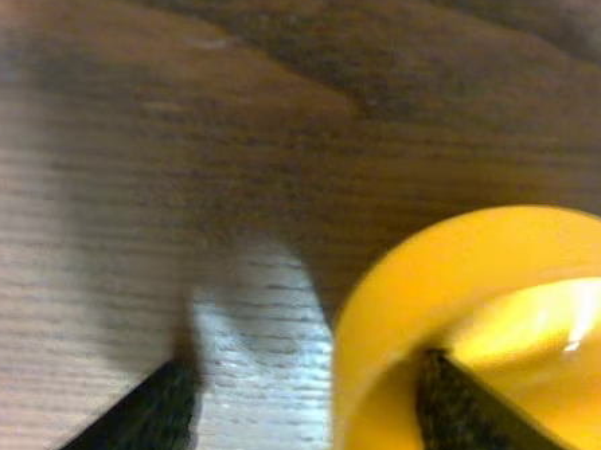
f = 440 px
Q: depth from camera for the spot at pixel (148, 390)
Use cm.
A: 7.8
Q: distance from camera to the spot at pixel (486, 137)? Use cm.
A: 7.4
Q: Give me the direct distance from the spot at pixel (486, 137) to the spot at pixel (148, 390). Use cm.
A: 7.4
Q: Work out how far the spot at pixel (379, 269) is from the camera's viewpoint. Use cm.
A: 8.5
Q: Range to the spot at pixel (406, 75)? Use cm.
A: 7.0
Q: Give me the range from the camera to the spot at pixel (468, 234). Use cm.
A: 7.9
Q: How far does the camera sit from the spot at pixel (42, 125)? Use cm.
A: 7.2
Q: camera to the spot at pixel (365, 247) distance pls
Use cm.
A: 8.3
